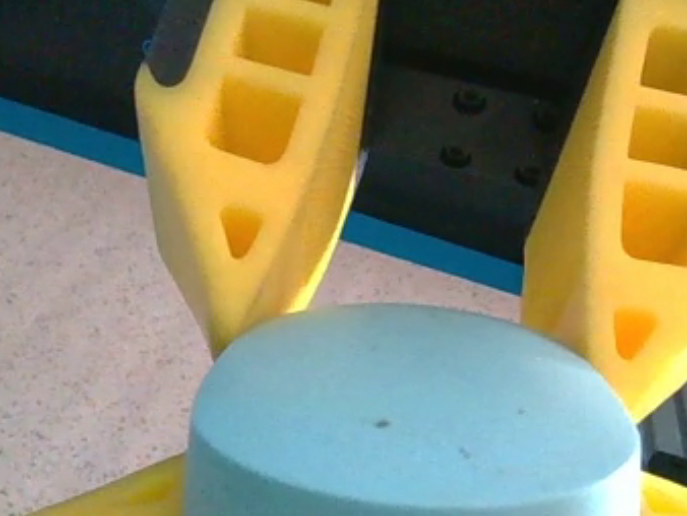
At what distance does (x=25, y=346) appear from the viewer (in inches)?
20.47

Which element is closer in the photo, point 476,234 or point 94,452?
point 94,452

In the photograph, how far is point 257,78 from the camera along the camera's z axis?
0.099 meters

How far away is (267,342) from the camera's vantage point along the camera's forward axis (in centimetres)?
8.1

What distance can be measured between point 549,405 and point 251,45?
6.3 centimetres

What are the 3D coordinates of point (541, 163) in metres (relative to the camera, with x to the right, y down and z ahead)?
(0.039, -0.019, 0.152)

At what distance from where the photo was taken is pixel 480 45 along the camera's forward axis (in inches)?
5.60

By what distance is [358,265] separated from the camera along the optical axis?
2.208 ft

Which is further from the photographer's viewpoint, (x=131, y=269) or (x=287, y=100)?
(x=131, y=269)

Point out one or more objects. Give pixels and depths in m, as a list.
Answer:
- case (415, 512): 0.056 m

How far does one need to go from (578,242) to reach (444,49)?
6.3 cm

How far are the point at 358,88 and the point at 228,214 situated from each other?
0.030 meters

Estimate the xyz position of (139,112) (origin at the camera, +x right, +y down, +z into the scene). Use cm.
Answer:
(-2.5, -1.8, 9.9)

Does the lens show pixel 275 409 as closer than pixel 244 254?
Yes

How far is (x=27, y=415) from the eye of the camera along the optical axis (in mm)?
476

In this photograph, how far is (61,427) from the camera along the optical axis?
47.4cm

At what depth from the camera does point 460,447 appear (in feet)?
0.207

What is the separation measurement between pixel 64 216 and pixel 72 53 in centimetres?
19.2
